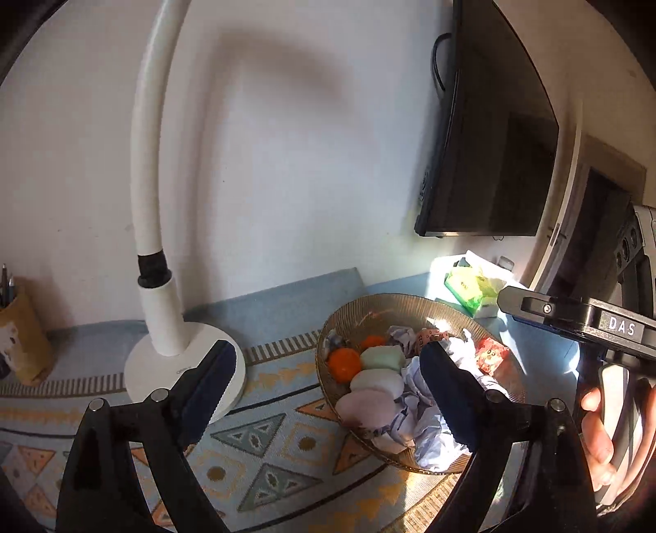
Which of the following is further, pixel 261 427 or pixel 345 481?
pixel 261 427

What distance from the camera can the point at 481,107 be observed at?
10.64 inches

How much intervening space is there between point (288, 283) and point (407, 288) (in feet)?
0.89

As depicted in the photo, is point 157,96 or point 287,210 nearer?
point 157,96

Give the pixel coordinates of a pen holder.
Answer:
(20, 332)

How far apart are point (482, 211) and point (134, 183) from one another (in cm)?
51.7

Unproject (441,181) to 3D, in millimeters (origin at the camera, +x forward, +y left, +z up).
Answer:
(310, -164, 129)

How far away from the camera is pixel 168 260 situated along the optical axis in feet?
0.92

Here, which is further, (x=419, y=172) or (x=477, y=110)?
(x=419, y=172)

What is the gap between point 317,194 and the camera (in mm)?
343

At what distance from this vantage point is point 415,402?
201 mm

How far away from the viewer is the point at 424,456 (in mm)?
144

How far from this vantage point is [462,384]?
7.3cm

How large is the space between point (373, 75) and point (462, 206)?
0.811ft

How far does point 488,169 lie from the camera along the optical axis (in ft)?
1.14

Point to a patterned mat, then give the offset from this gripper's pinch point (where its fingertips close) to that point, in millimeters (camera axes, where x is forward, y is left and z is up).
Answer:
(262,447), offset (68, 61, -134)

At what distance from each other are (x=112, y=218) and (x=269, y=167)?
0.21 meters

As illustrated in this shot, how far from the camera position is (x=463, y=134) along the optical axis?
0.920ft

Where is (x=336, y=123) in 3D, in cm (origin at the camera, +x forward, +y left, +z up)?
(29.7, -1.5, 20.3)
